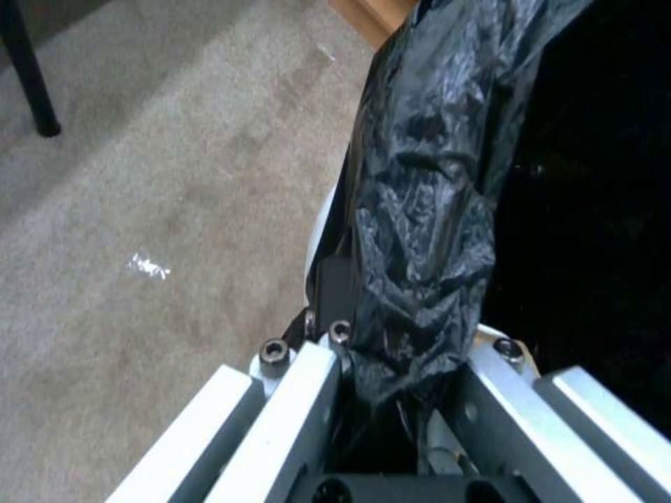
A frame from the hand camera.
Out of the crinkled liner at pixel (427,202) and the point at (63,125), closest to the camera is the crinkled liner at pixel (427,202).
The point at (167,58) is at a depth of 0.624 metres.
Relative to the camera, the point at (407,190) sits at a depth of 0.085 metres.
Between the point at (281,79) and the point at (100,372), the lens is nearest to the point at (100,372).
The distance between the lens and the point at (197,476) is 0.067 metres.
The z-distance from the camera to the point at (98,427) is 0.415 metres.
